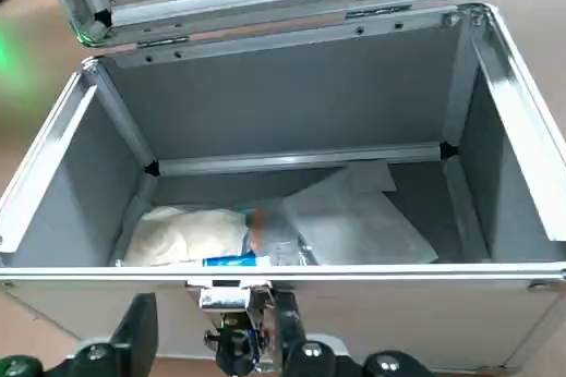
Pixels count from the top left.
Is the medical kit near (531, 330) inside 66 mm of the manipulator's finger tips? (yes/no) No
